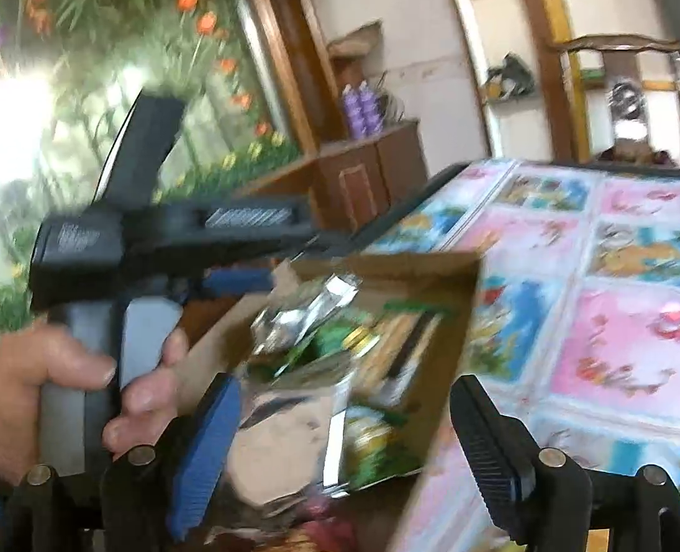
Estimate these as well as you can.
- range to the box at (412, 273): 342 millimeters
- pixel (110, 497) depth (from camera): 57 millimeters
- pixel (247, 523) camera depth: 142 millimeters
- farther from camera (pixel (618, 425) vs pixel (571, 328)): pixel (571, 328)
